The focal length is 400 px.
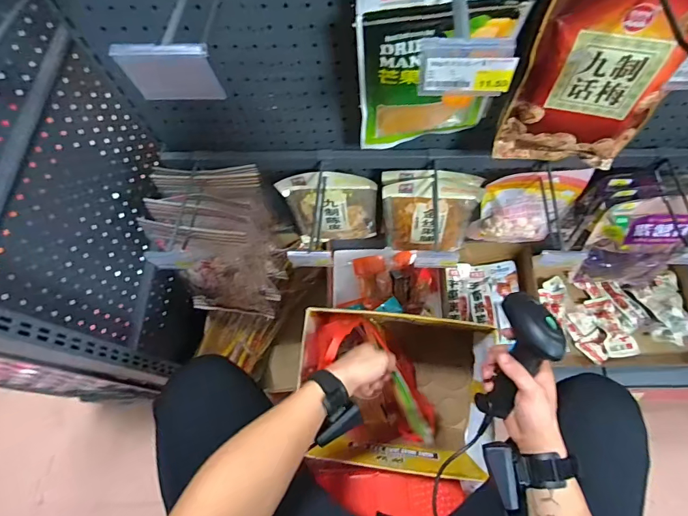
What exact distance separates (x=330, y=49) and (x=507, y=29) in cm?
21.4

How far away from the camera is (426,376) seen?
0.833m

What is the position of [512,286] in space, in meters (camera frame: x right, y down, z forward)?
(0.433, 0.075, 0.974)

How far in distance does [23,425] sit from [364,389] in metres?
1.313

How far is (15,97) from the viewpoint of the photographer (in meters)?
0.549

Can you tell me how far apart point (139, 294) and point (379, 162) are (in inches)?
19.63

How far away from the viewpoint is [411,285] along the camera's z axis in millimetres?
997

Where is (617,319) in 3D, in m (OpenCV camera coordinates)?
(0.680, 0.155, 0.924)

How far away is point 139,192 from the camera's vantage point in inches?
30.65

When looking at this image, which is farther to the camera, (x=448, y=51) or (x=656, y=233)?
(x=656, y=233)

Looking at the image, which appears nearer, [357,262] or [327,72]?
[327,72]

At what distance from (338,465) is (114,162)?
62.7 centimetres

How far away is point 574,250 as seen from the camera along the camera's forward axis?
0.748 metres

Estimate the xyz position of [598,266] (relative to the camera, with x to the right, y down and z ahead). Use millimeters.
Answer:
(491, 17, 724)

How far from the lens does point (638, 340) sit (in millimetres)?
908

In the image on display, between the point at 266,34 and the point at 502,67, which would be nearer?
the point at 502,67

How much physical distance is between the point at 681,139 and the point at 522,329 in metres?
0.467

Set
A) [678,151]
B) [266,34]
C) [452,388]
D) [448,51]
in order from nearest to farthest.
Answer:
[448,51] → [266,34] → [678,151] → [452,388]

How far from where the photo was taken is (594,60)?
39.5 centimetres

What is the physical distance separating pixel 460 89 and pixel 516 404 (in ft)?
1.174

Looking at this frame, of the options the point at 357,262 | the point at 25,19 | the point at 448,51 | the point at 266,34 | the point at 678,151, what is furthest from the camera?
the point at 357,262

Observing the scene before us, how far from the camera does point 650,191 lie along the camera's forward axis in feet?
2.081

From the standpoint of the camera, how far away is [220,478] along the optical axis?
1.306 feet
